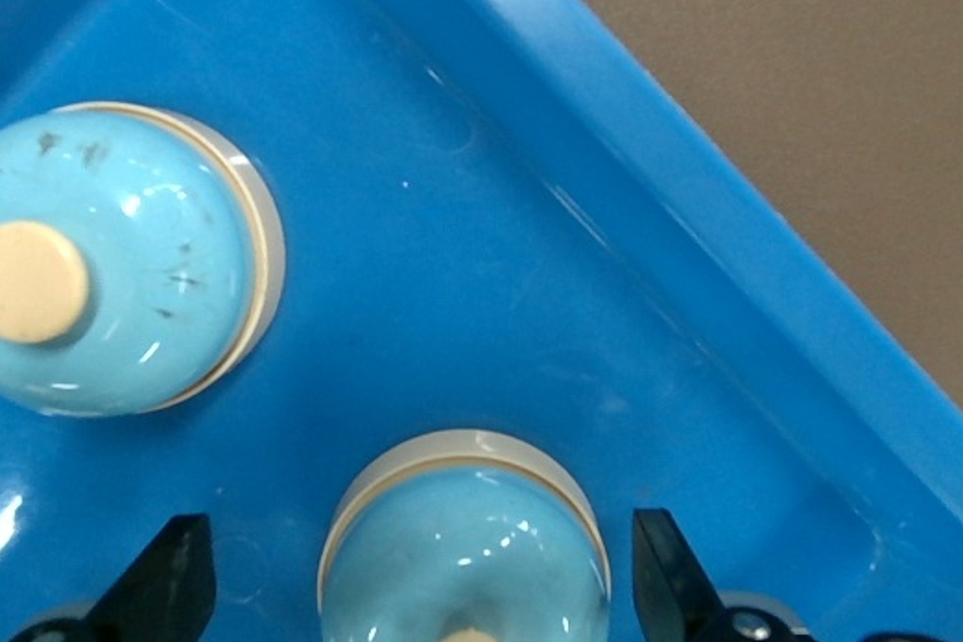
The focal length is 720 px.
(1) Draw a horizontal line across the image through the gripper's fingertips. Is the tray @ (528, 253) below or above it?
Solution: Above.
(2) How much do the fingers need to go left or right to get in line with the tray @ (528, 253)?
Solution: Right: 0.024 metres.
